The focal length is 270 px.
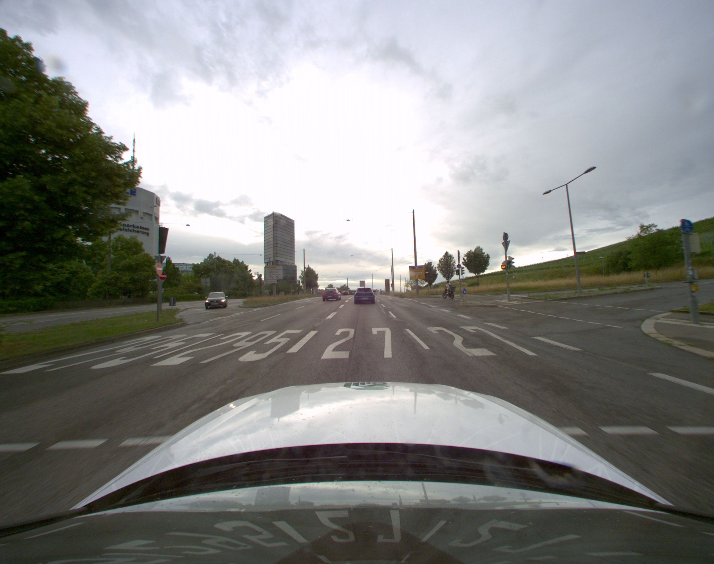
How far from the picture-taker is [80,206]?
793 centimetres

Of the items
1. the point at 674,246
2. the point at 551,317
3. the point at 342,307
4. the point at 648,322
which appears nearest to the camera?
the point at 648,322

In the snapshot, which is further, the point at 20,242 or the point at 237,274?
the point at 237,274

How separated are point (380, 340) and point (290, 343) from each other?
244 cm

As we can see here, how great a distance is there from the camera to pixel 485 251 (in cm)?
3592

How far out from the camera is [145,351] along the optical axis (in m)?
7.26

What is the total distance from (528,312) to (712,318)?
17.5ft

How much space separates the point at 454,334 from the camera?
797cm

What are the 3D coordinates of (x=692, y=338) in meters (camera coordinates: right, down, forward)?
(7.89, 1.37, 6.39)

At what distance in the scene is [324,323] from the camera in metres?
10.7

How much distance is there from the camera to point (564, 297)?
56.3 feet

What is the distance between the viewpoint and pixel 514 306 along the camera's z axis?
1530 centimetres

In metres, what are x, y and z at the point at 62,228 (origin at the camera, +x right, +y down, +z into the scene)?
(-9.26, -1.59, 8.25)

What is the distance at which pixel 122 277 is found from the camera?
1367 inches

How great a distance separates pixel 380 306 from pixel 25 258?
16.2 meters

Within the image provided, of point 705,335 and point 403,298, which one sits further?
point 403,298

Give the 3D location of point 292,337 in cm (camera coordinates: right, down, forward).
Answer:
(-211, 172, 813)

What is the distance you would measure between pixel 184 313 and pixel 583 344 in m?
22.9

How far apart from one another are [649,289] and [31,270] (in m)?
31.6

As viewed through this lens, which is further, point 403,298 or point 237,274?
point 237,274

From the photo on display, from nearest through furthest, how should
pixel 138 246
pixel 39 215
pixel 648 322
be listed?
1. pixel 39 215
2. pixel 648 322
3. pixel 138 246

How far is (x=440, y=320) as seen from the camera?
36.5 ft

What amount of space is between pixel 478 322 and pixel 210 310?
20880 mm
